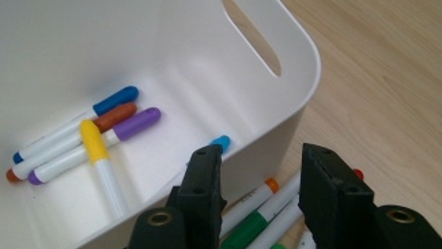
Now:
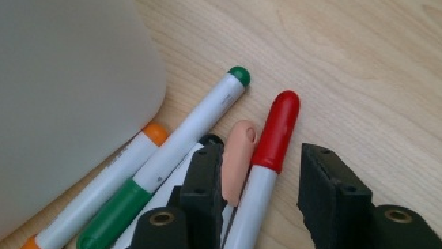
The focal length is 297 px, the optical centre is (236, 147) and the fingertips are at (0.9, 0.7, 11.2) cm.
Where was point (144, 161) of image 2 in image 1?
[264, 201]
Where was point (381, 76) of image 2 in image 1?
[413, 166]
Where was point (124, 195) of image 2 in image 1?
[251, 221]
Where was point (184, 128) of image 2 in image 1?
[291, 184]
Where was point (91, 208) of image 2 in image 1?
[229, 227]
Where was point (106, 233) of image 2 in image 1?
[239, 243]
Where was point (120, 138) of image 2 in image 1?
[254, 185]
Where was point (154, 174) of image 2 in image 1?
[271, 211]
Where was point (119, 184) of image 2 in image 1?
[248, 213]
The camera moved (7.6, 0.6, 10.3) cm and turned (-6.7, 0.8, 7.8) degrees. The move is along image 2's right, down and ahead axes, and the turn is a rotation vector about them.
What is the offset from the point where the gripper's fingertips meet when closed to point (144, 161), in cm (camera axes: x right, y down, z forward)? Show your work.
Same point in image 1: (264, 201)
Lens distortion: small
Without the rotation = (264, 201) rotated by (6.7, -0.8, -7.8) degrees = (264, 162)
Disparity in x = 264 - 144 = 120 px
Pixels from centre = 264 - 236 = 28 px
Depth = (focal length * move right - pixels from centre * move ahead) / disparity = (297 * 7.6 - 28 * 10.3) / 120 = (2257.2 - 288.4) / 120 = 1968.8 / 120 = 16.4 cm
Right of the camera = (x - centre x) * depth / focal length = (144 - 236) * 16.4 / 297 = -5.1 cm
Down from the camera = (y - centre y) * depth / focal length = (161 - 147) * 16.4 / 297 = 0.8 cm
From the fingertips = (right, down, depth) - fingertips = (-5.1, 0.8, 16.4) - (0.9, 0.7, 11.2) = (-6.0, 0.1, 5.2) cm
Would closing now pinch that exact spot? no
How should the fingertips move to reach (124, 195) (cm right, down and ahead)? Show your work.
Same point in image 1: (251, 221)
Lens distortion: small
Without the rotation = (251, 221) rotated by (6.7, -0.8, -7.8) degrees = (254, 183)
Disparity in x = 254 - 124 = 130 px
Pixels from centre = 254 - 236 = 18 px
Depth = (focal length * move right - pixels from centre * move ahead) / disparity = (297 * 7.6 - 18 * 10.3) / 130 = (2257.2 - 185.4) / 130 = 2071.8 / 130 = 15.9 cm
Right of the camera = (x - centre x) * depth / focal length = (124 - 236) * 15.9 / 297 = -6.0 cm
Down from the camera = (y - centre y) * depth / focal length = (195 - 147) * 15.9 / 297 = 2.6 cm
From the fingertips = (right, down, depth) - fingertips = (-6.0, 2.6, 15.9) - (0.9, 0.7, 11.2) = (-6.9, 1.9, 4.7) cm
Would closing now pinch that exact spot? no
